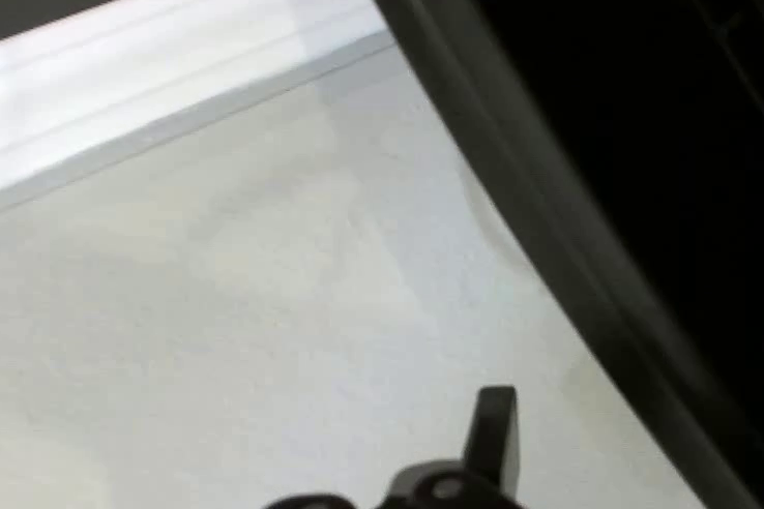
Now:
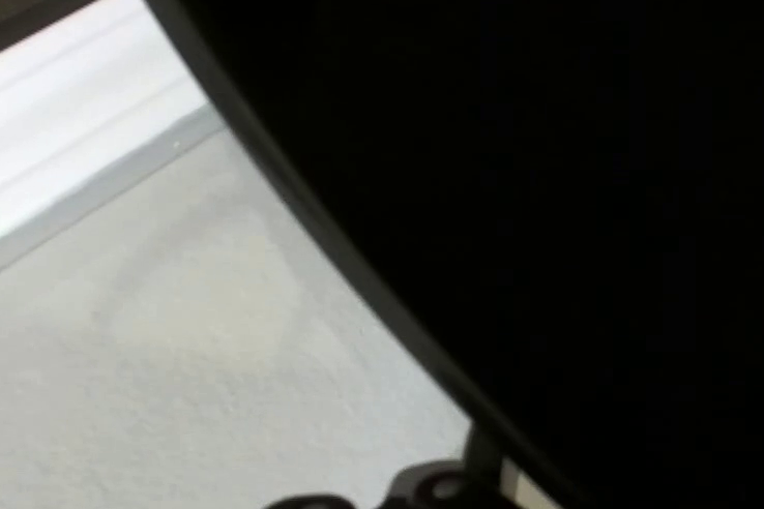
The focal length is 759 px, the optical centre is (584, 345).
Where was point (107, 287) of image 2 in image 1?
[72, 250]
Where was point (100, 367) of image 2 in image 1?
[52, 318]
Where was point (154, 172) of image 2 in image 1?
[133, 159]
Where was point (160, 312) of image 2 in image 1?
[112, 280]
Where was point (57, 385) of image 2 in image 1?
[13, 326]
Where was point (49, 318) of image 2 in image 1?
[18, 268]
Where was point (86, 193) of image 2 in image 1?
[71, 168]
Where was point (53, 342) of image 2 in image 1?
[17, 290]
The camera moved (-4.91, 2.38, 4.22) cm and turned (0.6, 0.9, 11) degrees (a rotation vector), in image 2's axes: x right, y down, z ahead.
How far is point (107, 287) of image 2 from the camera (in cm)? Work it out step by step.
Match in image 1: (72, 250)
Lens distortion: small
Corrected for the turn = (72, 250) rotated by (-0.6, -0.9, -11) degrees = (47, 359)
Disparity in y = 359 - 287 = 72 px
Pixels from centre = 359 - 345 = 14 px
Depth = (focal length * move down - pixels from centre * move ahead) / disparity = (759 * 2.38 - 14 * 4.22) / 72 = (1806.42 - 59.08) / 72 = 1747.34 / 72 = 24.3 cm
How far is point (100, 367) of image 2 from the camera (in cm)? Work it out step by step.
Match in image 1: (52, 318)
Lens distortion: small
Corrected for the turn = (52, 318) rotated by (-0.6, -0.9, -11) degrees = (39, 430)
Disparity in y = 430 - 367 = 63 px
Pixels from centre = 430 - 345 = 85 px
Depth = (focal length * move down - pixels from centre * move ahead) / disparity = (759 * 2.38 - 85 * 4.22) / 63 = (1806.42 - 358.7) / 63 = 1447.72 / 63 = 23.0 cm
